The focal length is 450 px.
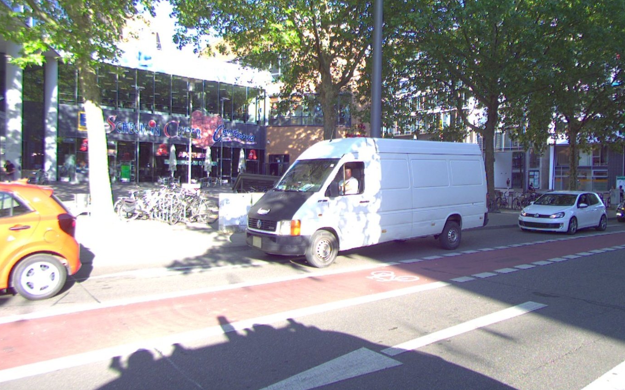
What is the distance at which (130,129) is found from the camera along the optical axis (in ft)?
129

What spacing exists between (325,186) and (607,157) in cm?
6366

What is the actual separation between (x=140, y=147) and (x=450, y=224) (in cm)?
3465

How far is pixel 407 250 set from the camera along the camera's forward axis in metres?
10.5

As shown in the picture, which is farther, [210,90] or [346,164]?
[210,90]

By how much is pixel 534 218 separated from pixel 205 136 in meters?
33.7

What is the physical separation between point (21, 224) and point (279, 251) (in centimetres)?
400

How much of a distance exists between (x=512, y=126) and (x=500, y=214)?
16431 millimetres

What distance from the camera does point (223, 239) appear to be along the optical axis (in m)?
10.9

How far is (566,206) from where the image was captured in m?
14.9

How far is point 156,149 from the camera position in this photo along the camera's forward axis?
40.5 metres

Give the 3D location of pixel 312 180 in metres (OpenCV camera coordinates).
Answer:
(0.01, -0.31, 10.21)

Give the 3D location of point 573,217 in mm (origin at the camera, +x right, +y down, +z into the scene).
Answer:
(8662, 716, 14644)

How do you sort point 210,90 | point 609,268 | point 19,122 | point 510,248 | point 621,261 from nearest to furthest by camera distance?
point 609,268 → point 621,261 → point 510,248 → point 19,122 → point 210,90

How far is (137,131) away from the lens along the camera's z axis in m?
38.6

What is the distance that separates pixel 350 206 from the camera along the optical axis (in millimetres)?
8739

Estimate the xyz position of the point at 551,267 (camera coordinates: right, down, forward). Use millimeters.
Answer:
(4480, 1309, 8330)

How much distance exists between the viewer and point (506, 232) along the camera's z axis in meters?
14.3

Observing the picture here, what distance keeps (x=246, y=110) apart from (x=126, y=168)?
12.5m

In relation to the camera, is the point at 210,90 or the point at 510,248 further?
the point at 210,90

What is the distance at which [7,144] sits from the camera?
90.6ft

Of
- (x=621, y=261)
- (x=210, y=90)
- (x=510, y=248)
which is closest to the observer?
(x=621, y=261)

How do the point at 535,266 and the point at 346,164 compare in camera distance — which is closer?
the point at 535,266
